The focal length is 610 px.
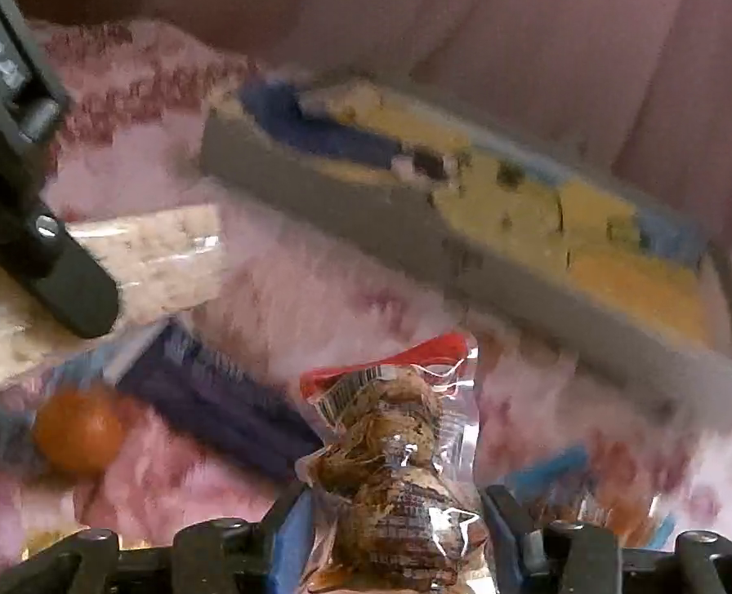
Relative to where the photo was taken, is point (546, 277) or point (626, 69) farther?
point (626, 69)

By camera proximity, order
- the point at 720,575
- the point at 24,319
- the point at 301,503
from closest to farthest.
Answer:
the point at 720,575 < the point at 301,503 < the point at 24,319

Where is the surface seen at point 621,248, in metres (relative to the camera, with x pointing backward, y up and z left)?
(-0.456, 0.042, -0.202)

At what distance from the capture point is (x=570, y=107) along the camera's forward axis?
2.066 ft

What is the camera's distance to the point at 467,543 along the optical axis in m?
0.12

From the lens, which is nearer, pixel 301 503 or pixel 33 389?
pixel 301 503

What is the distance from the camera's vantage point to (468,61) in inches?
25.12

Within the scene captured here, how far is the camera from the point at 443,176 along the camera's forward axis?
44.5 centimetres

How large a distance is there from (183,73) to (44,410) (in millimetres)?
311

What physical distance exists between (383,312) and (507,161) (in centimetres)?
25.5

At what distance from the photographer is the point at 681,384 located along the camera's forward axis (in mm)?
296

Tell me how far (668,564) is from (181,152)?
347 mm

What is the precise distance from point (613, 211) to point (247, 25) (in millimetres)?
435

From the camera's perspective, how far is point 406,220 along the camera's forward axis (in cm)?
30.3

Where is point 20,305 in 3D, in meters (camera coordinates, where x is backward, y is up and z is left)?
(-0.141, 0.000, 0.090)

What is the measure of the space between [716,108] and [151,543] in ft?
2.23

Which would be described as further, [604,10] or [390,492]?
[604,10]

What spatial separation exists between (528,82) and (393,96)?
19.9 cm

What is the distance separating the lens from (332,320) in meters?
0.31

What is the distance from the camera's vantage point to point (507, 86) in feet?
2.10

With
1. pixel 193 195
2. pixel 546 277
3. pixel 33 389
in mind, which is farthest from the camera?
pixel 193 195

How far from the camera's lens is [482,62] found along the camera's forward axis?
2.080ft

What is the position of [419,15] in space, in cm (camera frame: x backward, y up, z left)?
(-62.7, 31.5, -5.6)
